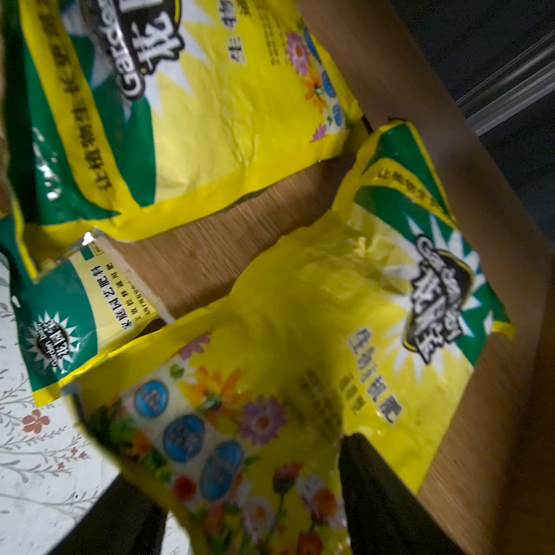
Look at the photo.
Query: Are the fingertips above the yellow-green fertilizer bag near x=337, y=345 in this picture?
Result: no
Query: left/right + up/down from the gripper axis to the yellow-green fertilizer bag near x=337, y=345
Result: 2.2 cm to the right / 2.7 cm up
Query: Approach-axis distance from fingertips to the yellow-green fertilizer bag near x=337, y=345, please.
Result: around 1.3 cm
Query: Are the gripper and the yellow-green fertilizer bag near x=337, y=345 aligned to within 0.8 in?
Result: no
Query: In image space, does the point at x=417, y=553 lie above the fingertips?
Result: no
